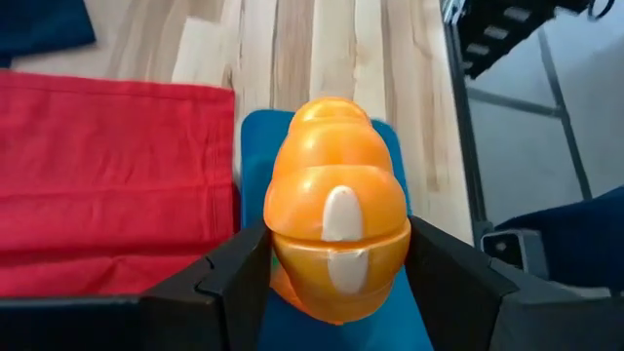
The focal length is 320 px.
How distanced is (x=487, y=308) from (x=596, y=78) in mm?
2864

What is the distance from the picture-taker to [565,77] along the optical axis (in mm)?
2022

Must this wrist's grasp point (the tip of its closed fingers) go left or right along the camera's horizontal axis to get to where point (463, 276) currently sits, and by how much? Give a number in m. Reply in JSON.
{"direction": "right", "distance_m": 0.024}

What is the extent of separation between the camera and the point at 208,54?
31.4 cm

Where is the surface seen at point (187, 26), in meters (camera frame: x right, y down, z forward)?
(-0.128, -0.154, 0.318)

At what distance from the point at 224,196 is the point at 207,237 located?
36 millimetres

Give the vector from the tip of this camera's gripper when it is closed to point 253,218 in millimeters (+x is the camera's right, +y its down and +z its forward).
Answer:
(-62, 15, 161)

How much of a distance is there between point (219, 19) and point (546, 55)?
8.024ft

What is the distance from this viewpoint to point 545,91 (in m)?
1.912

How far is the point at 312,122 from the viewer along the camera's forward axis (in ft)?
0.312

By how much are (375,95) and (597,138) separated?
2.263 metres

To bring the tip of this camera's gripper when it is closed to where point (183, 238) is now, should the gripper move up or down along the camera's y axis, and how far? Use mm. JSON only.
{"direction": "down", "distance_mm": 27}

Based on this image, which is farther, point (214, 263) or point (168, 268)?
point (168, 268)

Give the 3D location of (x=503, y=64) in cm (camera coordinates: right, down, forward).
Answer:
(114.0, -68.3, 188.2)

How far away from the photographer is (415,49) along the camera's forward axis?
40.2 cm

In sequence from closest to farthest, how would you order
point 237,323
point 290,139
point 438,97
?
1. point 237,323
2. point 290,139
3. point 438,97

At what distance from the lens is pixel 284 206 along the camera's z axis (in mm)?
87

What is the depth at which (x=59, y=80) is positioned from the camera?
10.33 inches

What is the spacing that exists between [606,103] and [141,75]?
2752 mm

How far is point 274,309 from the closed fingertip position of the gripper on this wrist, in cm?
17.0

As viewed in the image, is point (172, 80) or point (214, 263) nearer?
point (214, 263)

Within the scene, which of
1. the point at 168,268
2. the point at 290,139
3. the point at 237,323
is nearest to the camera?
the point at 237,323

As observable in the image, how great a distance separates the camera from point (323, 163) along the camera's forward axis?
0.087 meters

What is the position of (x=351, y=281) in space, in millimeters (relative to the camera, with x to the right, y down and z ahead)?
(10, 28, 85)

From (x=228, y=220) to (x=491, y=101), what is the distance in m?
1.880

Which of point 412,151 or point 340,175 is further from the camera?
point 412,151

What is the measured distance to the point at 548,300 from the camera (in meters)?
0.052
